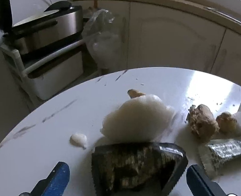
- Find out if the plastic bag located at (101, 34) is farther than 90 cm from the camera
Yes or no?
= no
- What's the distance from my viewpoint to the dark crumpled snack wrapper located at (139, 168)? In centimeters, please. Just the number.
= 10.5
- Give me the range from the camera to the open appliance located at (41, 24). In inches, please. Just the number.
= 20.6
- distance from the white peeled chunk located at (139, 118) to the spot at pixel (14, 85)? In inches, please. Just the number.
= 39.1
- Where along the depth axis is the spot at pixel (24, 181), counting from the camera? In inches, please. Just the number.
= 4.8
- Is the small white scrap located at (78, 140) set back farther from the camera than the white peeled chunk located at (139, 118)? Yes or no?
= yes
